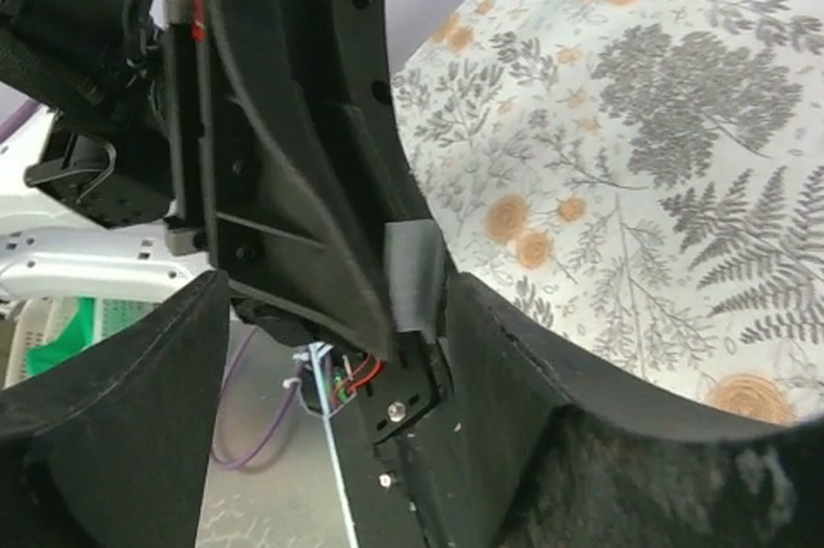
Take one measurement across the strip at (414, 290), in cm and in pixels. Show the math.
Real size ~ 3.1 cm
Edge pixels: (414, 221), (414, 331)
Apparent size = 331 - 221 = 110 px
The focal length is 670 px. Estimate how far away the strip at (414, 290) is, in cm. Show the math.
Depth = focal length * real size / apparent size = 670 * 3.1 / 110 = 18.9 cm
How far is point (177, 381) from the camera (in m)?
0.102
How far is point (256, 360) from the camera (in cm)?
68.1
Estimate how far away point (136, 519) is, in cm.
8.3
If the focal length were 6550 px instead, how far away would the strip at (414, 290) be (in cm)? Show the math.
Depth = focal length * real size / apparent size = 6550 * 3.1 / 110 = 184.6 cm
